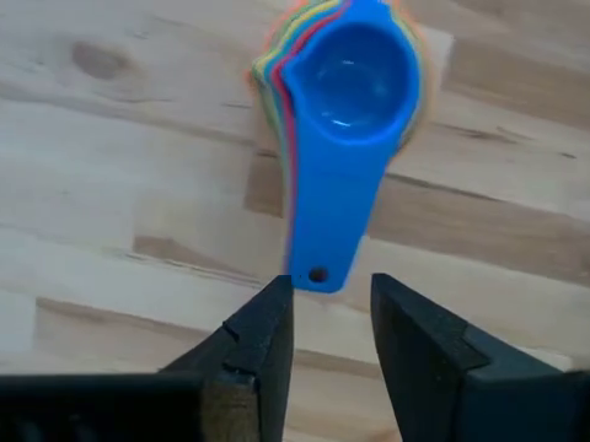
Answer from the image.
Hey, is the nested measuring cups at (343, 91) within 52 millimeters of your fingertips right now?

No.

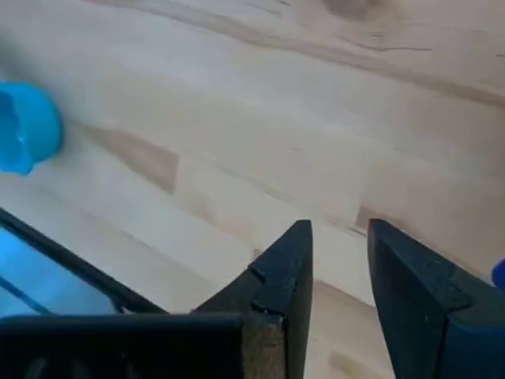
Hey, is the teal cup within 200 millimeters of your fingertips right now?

No.

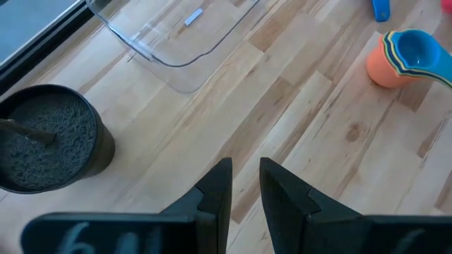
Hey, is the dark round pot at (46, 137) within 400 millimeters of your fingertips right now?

Yes.

